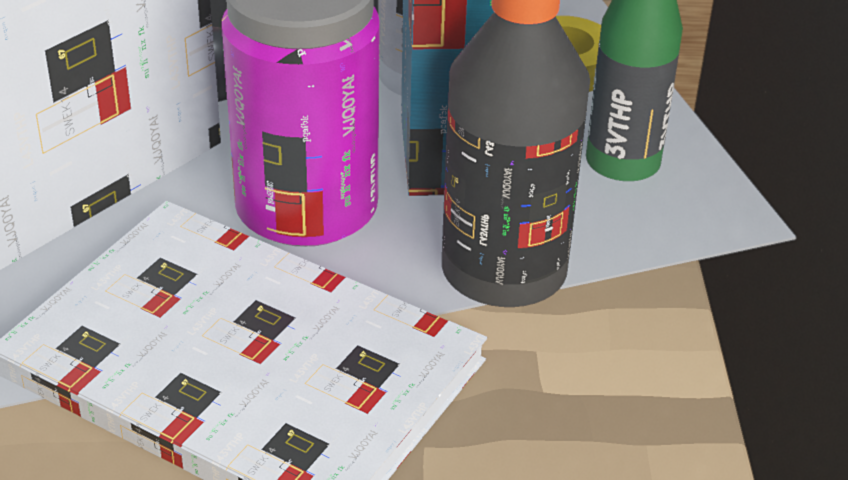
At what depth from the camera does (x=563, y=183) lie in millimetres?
690

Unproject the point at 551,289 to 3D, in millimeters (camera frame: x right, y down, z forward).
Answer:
(63, 24, 733)

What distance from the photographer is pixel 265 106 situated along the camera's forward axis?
27.57 inches

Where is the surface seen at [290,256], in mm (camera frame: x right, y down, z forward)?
(-66, 8, 731)

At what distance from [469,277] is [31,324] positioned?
0.685ft

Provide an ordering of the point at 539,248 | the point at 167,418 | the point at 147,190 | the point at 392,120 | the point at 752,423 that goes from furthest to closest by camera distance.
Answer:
1. the point at 752,423
2. the point at 392,120
3. the point at 147,190
4. the point at 539,248
5. the point at 167,418

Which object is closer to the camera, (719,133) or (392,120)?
(392,120)

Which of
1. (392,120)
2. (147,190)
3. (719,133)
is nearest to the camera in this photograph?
(147,190)

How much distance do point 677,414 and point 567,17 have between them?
312mm

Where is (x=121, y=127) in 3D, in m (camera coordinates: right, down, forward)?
(-0.155, -0.058, 0.759)

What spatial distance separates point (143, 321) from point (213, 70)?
164 millimetres

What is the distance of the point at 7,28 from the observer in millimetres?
673

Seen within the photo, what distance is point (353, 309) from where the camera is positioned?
0.70m

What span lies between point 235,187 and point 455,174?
127mm

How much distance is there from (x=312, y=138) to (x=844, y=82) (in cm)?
68.5

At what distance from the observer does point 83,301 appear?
0.70m

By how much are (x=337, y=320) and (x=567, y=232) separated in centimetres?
12.0

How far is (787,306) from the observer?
142.1 cm

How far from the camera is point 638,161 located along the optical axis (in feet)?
2.63

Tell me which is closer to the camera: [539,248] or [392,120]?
[539,248]

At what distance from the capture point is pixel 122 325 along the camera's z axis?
2.264ft

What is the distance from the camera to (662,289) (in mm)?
744

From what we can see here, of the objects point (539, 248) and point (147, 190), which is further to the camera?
point (147, 190)
